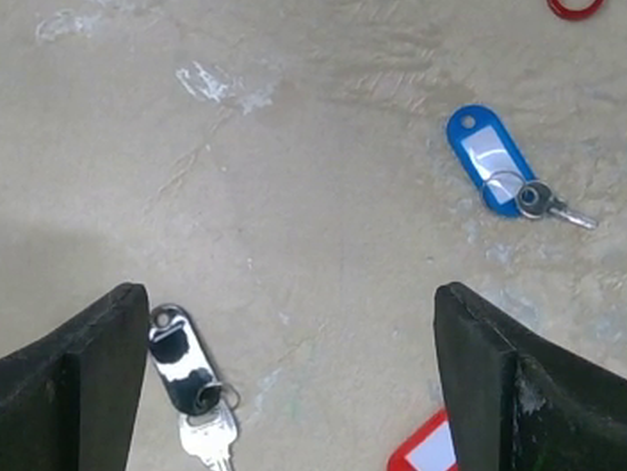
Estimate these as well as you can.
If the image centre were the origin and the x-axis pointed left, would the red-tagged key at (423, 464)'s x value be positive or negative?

negative

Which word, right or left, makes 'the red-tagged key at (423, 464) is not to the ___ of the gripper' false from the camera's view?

right

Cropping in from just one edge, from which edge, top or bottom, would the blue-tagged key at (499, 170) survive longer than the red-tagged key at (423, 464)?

bottom

